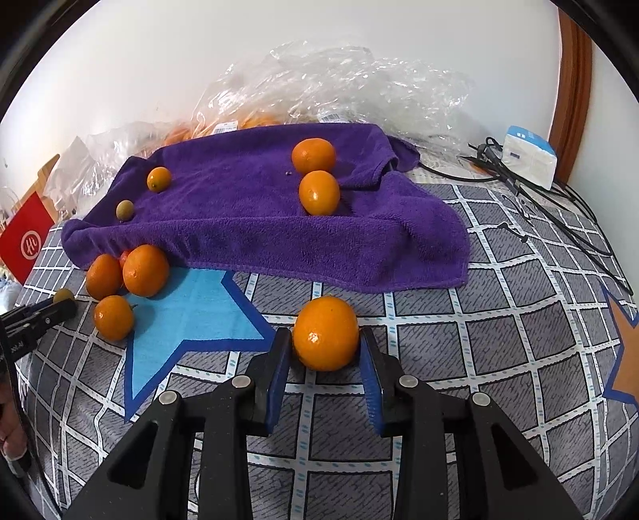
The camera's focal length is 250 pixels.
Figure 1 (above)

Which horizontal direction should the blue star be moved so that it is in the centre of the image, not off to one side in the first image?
right

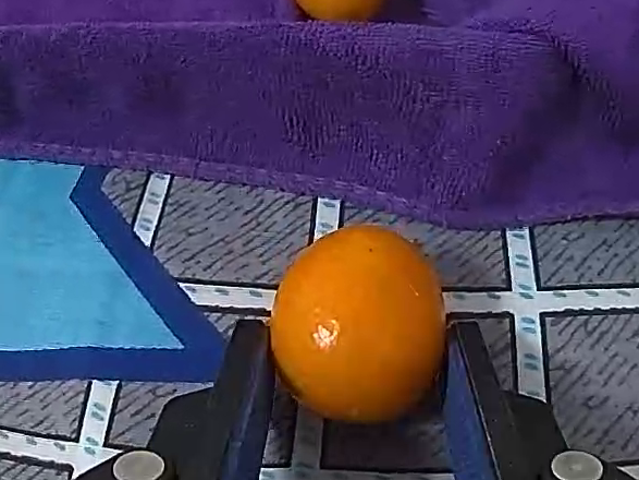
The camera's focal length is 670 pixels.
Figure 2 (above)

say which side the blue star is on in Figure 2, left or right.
left

